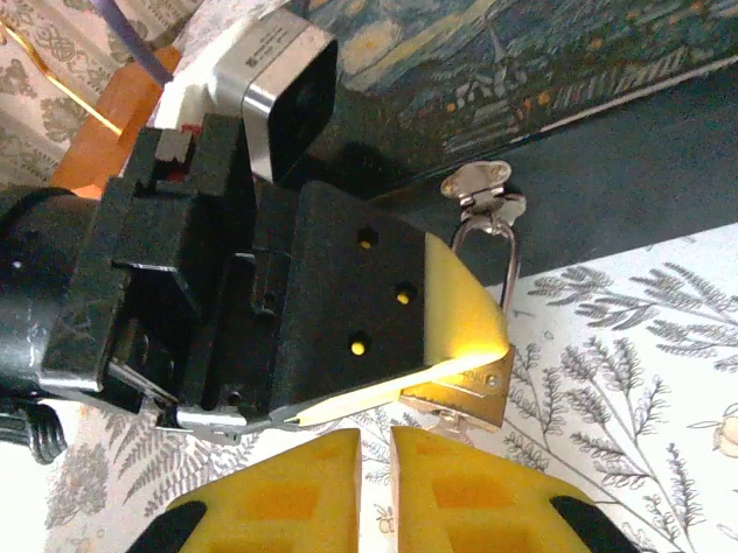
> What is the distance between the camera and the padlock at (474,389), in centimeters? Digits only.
12.7
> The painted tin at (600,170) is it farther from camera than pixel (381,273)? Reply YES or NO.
YES
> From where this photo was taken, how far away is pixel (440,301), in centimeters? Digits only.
11.3
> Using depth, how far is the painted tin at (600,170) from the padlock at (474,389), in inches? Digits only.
3.3
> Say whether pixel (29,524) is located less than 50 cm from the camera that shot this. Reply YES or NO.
YES
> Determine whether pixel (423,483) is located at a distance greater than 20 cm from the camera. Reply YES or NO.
NO
